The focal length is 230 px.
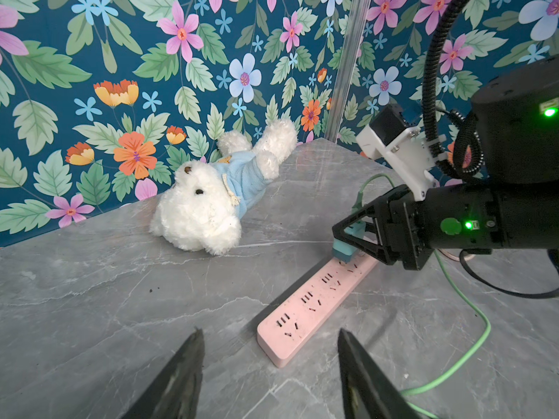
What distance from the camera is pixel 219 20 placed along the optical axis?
0.421 metres

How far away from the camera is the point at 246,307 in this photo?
0.304 meters

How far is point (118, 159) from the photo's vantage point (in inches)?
16.06

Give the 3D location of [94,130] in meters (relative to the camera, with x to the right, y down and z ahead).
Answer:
(-0.295, -0.118, 0.369)

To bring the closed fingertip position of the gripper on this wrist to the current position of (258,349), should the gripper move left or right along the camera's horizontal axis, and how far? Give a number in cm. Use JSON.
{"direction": "left", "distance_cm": 2.3}

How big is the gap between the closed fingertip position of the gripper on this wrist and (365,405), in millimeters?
38

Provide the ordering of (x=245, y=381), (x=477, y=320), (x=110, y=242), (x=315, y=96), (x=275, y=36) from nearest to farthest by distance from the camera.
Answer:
(x=245, y=381)
(x=477, y=320)
(x=110, y=242)
(x=275, y=36)
(x=315, y=96)

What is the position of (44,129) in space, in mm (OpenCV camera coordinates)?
(-336, -108, 329)

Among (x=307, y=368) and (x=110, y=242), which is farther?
(x=110, y=242)

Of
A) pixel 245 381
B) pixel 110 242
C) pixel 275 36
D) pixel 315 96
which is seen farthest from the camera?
pixel 315 96

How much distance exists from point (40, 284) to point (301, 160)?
21.83 inches

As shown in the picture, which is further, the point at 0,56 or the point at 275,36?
the point at 275,36

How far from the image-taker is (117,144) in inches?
15.65

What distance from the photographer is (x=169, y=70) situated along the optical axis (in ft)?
1.330

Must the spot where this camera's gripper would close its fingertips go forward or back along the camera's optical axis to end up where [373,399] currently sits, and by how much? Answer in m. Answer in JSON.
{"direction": "back", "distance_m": 0.032}

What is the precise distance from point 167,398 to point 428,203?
239 millimetres

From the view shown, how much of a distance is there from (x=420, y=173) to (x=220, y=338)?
0.272 meters

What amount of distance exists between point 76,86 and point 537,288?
0.758 metres

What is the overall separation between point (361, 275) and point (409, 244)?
0.117 m

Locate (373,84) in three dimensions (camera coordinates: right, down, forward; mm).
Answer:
(261, -326, 658)

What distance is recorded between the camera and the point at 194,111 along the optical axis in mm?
465

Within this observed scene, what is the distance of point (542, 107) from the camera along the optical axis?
0.142 metres

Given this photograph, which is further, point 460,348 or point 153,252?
point 153,252

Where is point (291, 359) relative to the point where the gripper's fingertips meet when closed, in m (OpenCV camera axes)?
(0.015, 0.107, 0.168)

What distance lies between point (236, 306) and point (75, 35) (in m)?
0.401

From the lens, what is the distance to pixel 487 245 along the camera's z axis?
0.193 metres

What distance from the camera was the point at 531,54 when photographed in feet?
1.474
